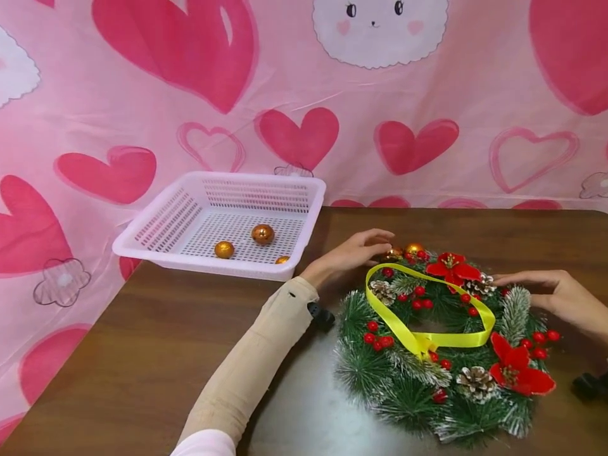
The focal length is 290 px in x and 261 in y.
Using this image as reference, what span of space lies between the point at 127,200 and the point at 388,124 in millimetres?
545

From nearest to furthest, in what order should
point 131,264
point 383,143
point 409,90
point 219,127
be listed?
point 409,90, point 383,143, point 219,127, point 131,264

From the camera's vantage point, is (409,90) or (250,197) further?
(250,197)

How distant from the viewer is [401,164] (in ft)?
1.86

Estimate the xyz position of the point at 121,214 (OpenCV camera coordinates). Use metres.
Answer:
(-0.373, -0.032, 0.657)

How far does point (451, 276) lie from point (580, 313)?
166 millimetres

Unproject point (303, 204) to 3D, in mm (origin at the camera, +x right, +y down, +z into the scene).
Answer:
(1, -58, 668)

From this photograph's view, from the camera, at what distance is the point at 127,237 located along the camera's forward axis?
1.920 feet

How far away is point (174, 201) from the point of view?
67.9cm

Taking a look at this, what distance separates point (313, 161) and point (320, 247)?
19.7 cm

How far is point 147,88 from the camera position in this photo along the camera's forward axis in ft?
1.72

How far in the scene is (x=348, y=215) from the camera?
681mm

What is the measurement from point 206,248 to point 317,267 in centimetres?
30.3

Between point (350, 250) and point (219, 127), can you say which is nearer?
point (350, 250)

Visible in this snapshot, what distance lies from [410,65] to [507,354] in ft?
1.51

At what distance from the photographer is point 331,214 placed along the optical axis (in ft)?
2.27

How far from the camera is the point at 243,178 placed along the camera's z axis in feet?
2.22

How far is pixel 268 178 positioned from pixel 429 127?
0.35 m

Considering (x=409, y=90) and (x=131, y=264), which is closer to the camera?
(x=409, y=90)

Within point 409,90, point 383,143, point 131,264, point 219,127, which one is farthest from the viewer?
point 131,264

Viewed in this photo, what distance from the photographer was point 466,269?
0.44 meters

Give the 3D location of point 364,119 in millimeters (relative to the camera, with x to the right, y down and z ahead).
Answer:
(105, -209, 500)

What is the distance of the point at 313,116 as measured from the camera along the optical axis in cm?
51.3
